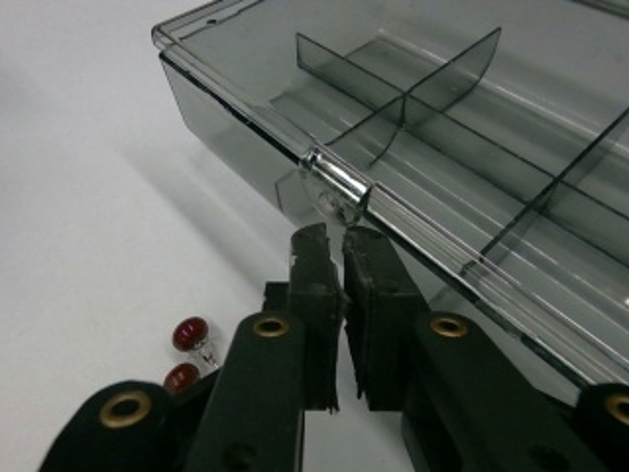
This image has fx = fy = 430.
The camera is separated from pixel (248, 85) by 0.18m.
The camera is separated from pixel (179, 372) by 0.11m.
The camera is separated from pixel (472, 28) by 0.19m.
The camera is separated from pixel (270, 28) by 0.17m.
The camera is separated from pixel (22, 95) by 0.21m.
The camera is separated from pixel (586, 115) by 0.18m.
